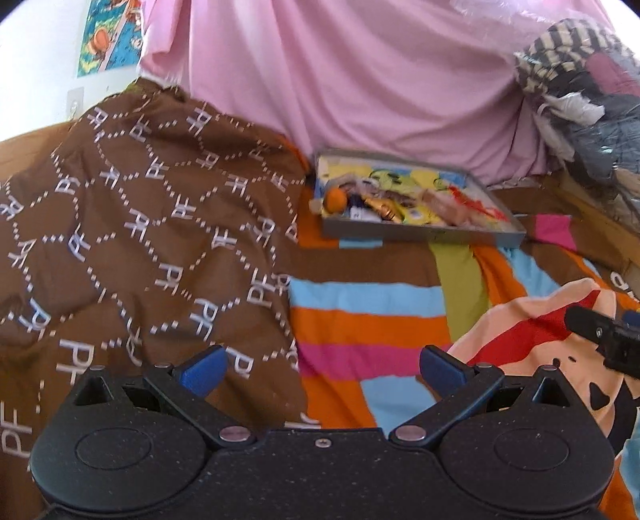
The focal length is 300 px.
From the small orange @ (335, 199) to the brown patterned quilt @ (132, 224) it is 26cm.
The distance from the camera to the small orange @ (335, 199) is 41cm.
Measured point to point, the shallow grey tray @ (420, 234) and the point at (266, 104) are 37cm apart.
